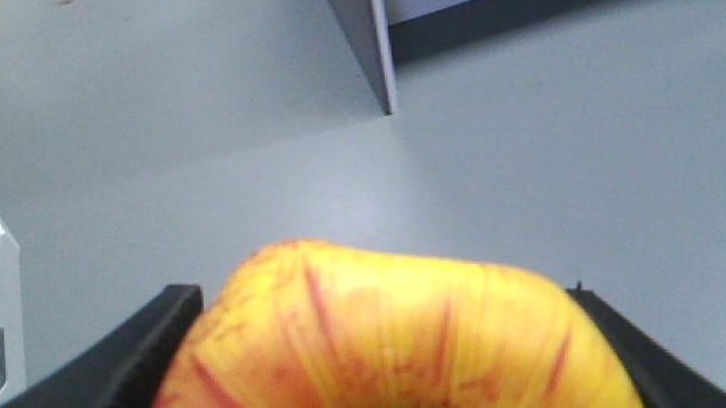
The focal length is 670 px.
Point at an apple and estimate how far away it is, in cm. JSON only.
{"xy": [350, 382], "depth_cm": 8.4}
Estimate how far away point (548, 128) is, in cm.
150.7
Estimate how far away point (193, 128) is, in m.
1.637
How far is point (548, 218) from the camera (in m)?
1.356
